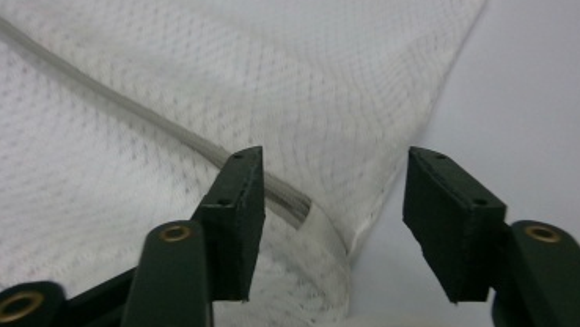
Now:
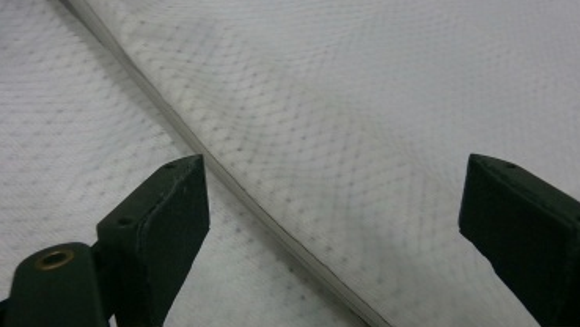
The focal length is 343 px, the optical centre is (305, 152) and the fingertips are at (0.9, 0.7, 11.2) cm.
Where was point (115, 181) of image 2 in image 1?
out of view
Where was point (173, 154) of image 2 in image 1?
[16, 59]
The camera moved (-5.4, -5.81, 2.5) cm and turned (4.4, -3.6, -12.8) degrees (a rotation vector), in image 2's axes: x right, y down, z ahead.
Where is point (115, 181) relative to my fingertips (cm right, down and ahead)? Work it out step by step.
Same point in image 1: out of view, so can't triangulate
Estimated depth ≈ 14.2 cm
Right of the camera = (x - centre x) × depth / focal length = (115 - 305) × 14.2 / 343 = -7.9 cm
Down from the camera = (y - centre y) × depth / focal length = (181 - 152) × 14.2 / 343 = 1.2 cm
Offset = (right, down, depth) - fingertips = (-7.9, 1.2, 14.2) - (0.9, 0.7, 11.2) = (-8.8, 0.5, 3.0) cm
Would closing now pinch that exact spot? no
